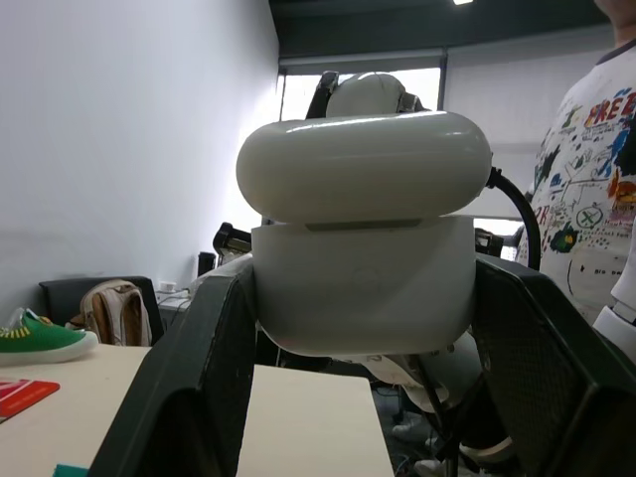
The depth of the white case at column 365, row 236 is 8.7 cm.
In this image, the surface at column 504, row 461 is behind the surface at column 292, row 181 by roughly 16.6 cm.
Measured point to point, the surface at column 504, row 461 and the white case at column 365, row 236 are 24.1 cm apart.
Between the surface at column 472, row 232 and the surface at column 438, row 452, the lens is nearest to the surface at column 472, row 232.
